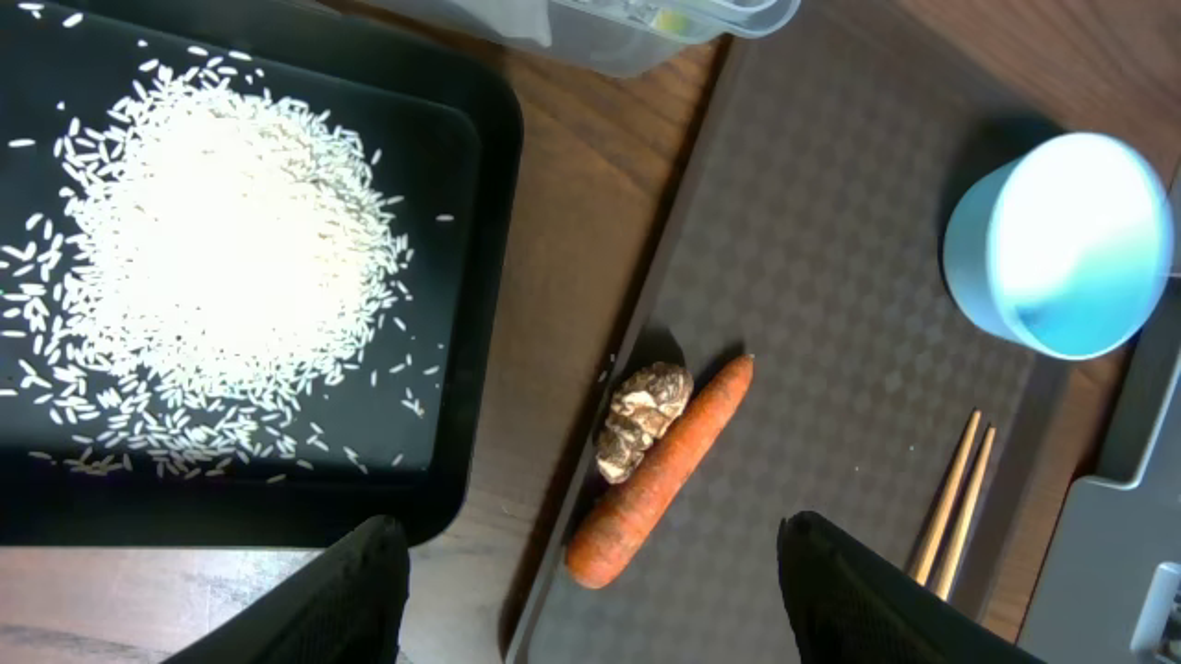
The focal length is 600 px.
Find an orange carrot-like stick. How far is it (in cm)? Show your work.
Pixel: (613, 533)
Edges: (577, 580), (745, 357)
Span in the image = √((745 - 577)² + (580 - 357)²) = 279 px
Physical span ≈ 13.1 cm
Distance from the camera = focal length · physical span / span in the image = 600 · 13.1 / 279 = 28.2 cm
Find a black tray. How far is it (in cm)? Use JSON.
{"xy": [408, 93], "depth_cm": 24.4}
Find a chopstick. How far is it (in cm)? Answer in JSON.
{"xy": [932, 537], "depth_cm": 36.8}
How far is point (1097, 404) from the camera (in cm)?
41.5
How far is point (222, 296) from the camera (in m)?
0.231
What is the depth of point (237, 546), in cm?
21.9
